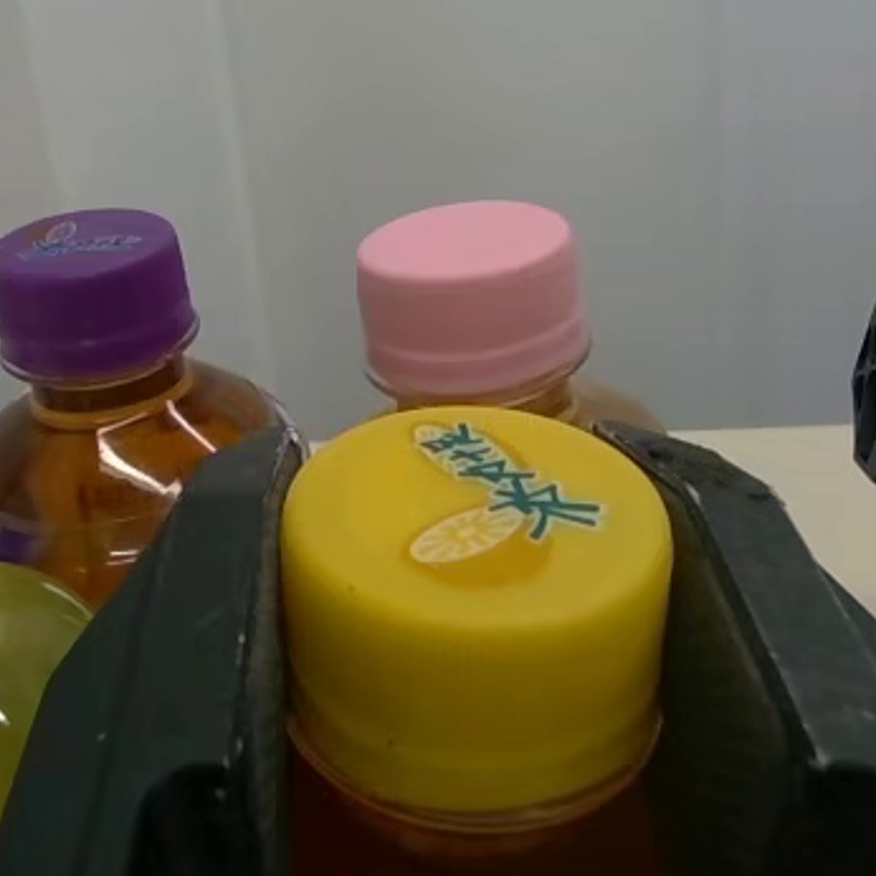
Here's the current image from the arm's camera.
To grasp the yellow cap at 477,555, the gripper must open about 1.1in.
